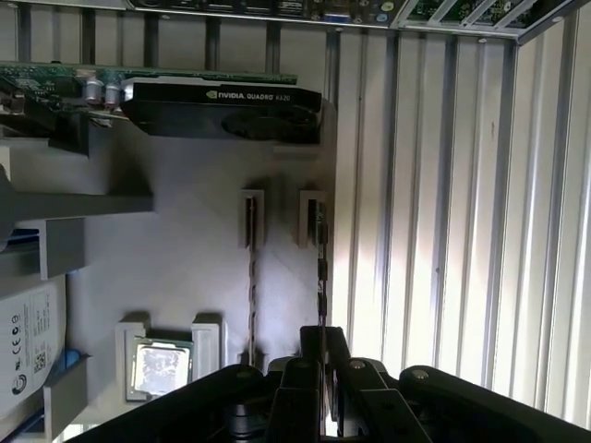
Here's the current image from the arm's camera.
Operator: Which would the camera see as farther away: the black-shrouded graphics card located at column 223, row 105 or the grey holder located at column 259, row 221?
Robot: grey holder
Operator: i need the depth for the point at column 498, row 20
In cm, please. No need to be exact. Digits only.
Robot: 21
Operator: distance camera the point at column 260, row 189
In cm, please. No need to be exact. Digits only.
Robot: 23
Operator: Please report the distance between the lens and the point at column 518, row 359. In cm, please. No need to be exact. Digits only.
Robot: 26
